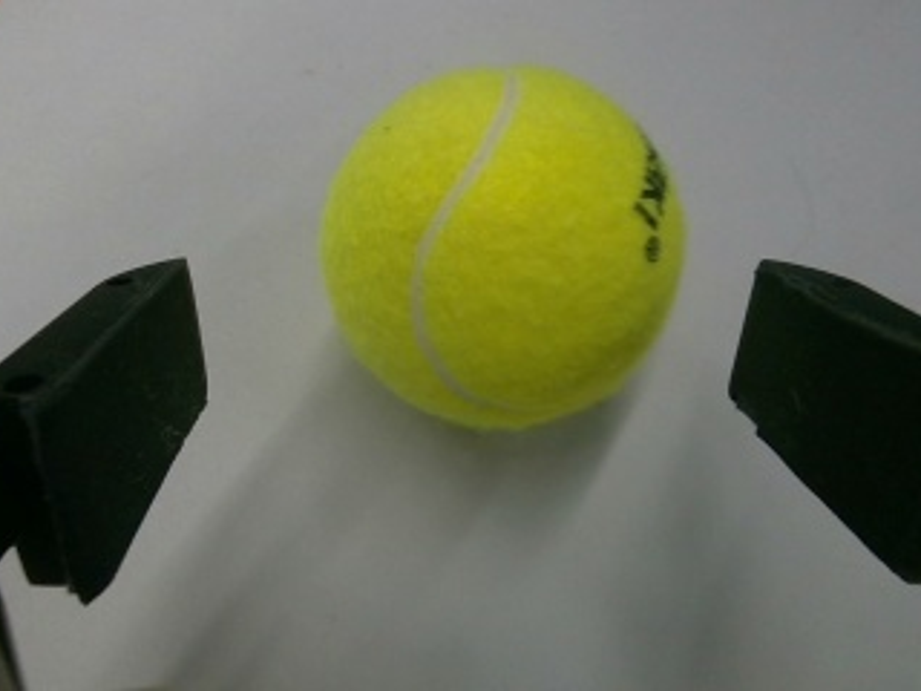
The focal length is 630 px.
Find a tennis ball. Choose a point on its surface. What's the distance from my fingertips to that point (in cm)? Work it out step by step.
Where the fingertips would meet: at (456, 318), depth ≈ 10.8 cm
Tennis ball: at (502, 237), depth ≈ 9.1 cm
Ahead = object depth - fingertip depth = 9.1 - 10.8 = -1.7 cm
Right of the fingertips ≈ 0.6 cm
Down from the fingertips ≈ -1.1 cm
Total distance = √(ahead² + right² + down²) = √((-1.7)² + 0.6² + (-1.1)²) = 2.1 cm
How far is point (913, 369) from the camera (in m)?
0.067
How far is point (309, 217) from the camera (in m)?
0.162
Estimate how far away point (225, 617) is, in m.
0.119
